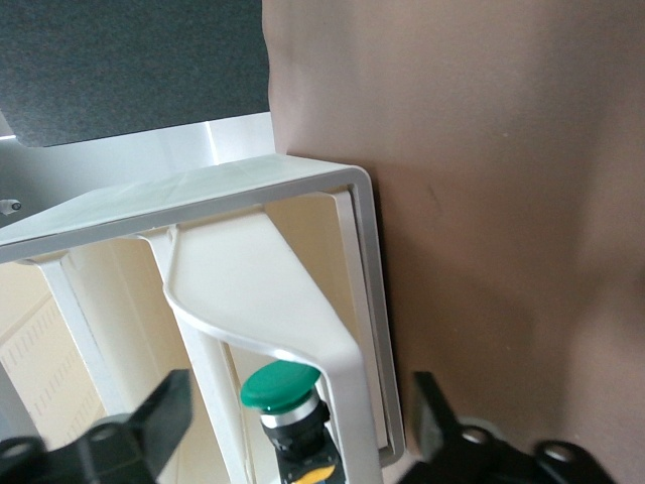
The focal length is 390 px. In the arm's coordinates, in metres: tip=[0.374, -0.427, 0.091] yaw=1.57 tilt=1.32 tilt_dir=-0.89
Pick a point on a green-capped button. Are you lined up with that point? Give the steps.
Green-capped button: pixel (280, 385)
Where the gripper would land if lowered straight down: (498, 329)
Gap right in the image: about -0.035 m
Gap up in the image: about -0.052 m
Image right, in the arm's axes = (cos(yaw), sin(yaw)) = (cos(1.57), sin(1.57)) = (0.001, 1.000)
Image up, in the arm's axes = (-sin(yaw), cos(yaw)) = (-1.000, 0.001)
Move = gap right * image right + gap up * image up = -0.035 * (0.001, 1.000) + (-0.052) * (-1.000, 0.001) = (0.052, -0.035) m
Target = tip + move = (0.374, -0.427) + (0.052, -0.035) = (0.426, -0.462) m
Distance to move = sqrt(0.052^2 + (-0.035)^2) = 0.063 m
Lined up (within 0.02 m)? 0.063 >= 0.02, so no
